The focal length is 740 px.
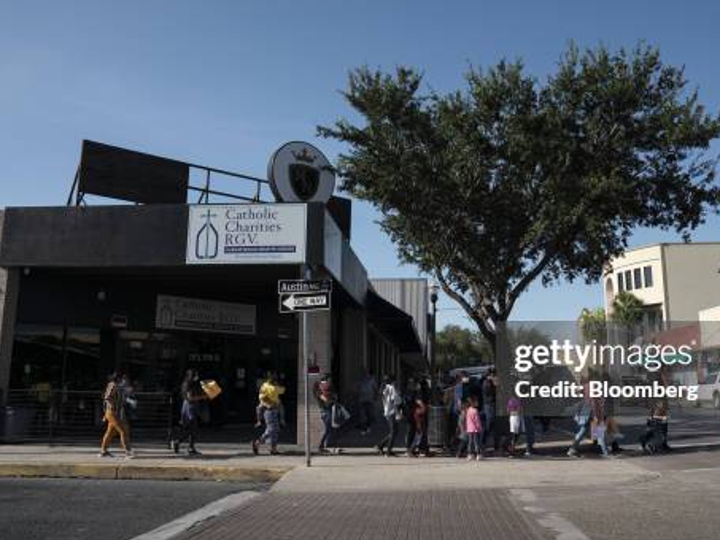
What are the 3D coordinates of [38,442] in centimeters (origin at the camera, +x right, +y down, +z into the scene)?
(-702, 378, 1684)

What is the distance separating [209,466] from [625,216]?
11172 mm

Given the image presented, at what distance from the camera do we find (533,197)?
59.9 ft

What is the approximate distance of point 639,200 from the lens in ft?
57.7

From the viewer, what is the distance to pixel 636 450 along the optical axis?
638 inches

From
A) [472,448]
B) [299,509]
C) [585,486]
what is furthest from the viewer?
[472,448]

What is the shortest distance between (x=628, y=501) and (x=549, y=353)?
8.93 m

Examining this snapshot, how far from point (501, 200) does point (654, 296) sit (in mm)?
51162

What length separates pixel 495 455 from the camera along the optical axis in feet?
51.5

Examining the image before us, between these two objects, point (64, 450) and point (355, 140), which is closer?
point (64, 450)

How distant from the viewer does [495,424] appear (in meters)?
16.6

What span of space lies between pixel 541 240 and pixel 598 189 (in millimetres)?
2922

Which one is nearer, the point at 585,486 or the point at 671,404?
the point at 585,486

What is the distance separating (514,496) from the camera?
1010 cm

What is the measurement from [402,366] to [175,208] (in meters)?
46.8

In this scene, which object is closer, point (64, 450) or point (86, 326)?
point (64, 450)

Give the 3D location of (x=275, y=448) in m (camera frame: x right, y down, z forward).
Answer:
(-1.68, 3.59, 15.14)

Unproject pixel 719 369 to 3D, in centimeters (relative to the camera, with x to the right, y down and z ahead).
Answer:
(1030, 285, 2074)

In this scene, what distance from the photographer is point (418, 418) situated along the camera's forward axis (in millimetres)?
15244

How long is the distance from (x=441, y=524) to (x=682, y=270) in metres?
61.5

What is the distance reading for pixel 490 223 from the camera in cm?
1868

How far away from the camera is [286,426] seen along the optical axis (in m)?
22.6

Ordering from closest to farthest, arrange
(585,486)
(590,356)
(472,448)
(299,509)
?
1. (299,509)
2. (585,486)
3. (472,448)
4. (590,356)
